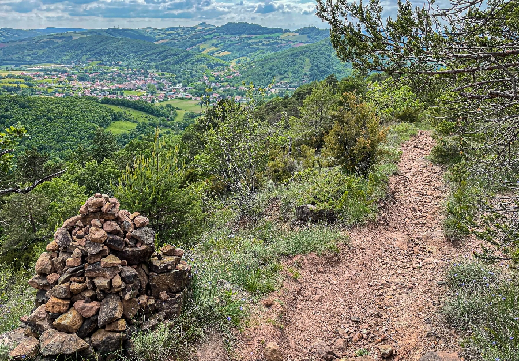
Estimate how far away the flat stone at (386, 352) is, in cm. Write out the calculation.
Edge pixels: (379, 350), (394, 350)
Real size ≈ 20.6 cm
Size in pixels = 394 - 379 = 15 px
Focal length ≈ 290 px
Distance = focal length * real size / size in pixels = 290 * 20.6 / 15 = 398.3 cm
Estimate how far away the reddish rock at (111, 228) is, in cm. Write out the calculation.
Edge pixels: (102, 227), (120, 227)
Real size ≈ 21.0 cm
Size in pixels = 120 - 102 = 18 px
Distance = focal length * real size / size in pixels = 290 * 21.0 / 18 = 338.3 cm
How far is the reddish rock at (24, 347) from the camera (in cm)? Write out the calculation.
Edge pixels: (10, 352), (38, 352)
Real size ≈ 27.6 cm
Size in pixels = 38 - 10 = 28 px
Distance = focal length * real size / size in pixels = 290 * 27.6 / 28 = 285.9 cm
